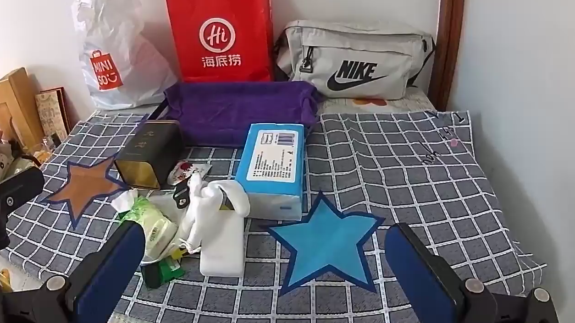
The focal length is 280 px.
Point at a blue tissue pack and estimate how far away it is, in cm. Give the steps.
Pixel: (271, 164)
Endpoints: (237, 170), (303, 172)
Span in the image = √((303 − 237)² + (172 − 170)²) = 66 px
True span ≈ 8.9 cm
Distance from the camera = focal length × true span / span in the image = 280 × 8.9 / 66 = 37.8 cm
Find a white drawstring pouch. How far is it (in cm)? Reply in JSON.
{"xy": [125, 73], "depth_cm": 59.2}
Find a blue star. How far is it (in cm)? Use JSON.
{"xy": [322, 243], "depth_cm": 34.1}
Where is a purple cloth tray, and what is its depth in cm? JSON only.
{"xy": [214, 114], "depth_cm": 61.6}
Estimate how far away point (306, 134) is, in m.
0.494
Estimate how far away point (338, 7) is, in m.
0.665
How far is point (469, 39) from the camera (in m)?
0.556
